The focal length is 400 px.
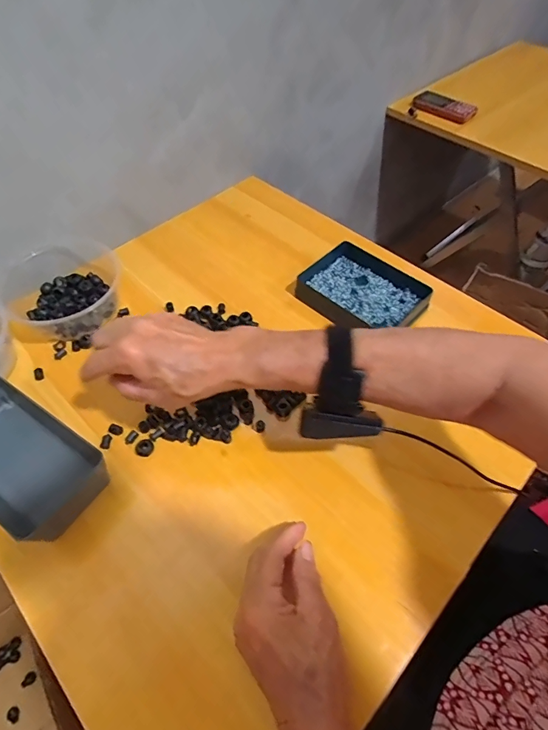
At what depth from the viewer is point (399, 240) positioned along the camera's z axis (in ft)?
5.999

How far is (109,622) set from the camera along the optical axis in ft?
1.078

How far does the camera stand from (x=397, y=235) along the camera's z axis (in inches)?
70.90

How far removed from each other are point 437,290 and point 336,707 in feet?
1.496

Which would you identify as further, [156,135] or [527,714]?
[156,135]

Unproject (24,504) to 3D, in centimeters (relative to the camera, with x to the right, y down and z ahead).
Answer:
(-23.8, 13.4, 38.5)

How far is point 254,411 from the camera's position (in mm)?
458

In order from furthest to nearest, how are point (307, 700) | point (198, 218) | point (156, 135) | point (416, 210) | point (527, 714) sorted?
point (416, 210), point (198, 218), point (156, 135), point (527, 714), point (307, 700)

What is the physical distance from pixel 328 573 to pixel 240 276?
0.394 m

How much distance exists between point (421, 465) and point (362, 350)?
173mm

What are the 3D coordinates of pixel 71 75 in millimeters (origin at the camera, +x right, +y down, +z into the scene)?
(-225, -322, 449)

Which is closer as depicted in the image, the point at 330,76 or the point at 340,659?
the point at 340,659

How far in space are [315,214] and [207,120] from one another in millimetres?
211

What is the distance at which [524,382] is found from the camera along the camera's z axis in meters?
0.266

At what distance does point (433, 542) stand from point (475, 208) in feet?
5.073

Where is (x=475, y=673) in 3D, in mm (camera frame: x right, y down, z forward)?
(161, 246, 322)

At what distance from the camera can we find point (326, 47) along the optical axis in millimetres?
727

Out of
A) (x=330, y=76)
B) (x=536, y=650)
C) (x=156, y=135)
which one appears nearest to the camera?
(x=536, y=650)

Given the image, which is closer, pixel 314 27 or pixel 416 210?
pixel 314 27

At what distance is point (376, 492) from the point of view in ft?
1.290

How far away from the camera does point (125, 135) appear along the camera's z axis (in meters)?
0.534

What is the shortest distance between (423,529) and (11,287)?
1.845 feet

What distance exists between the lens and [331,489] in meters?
0.392
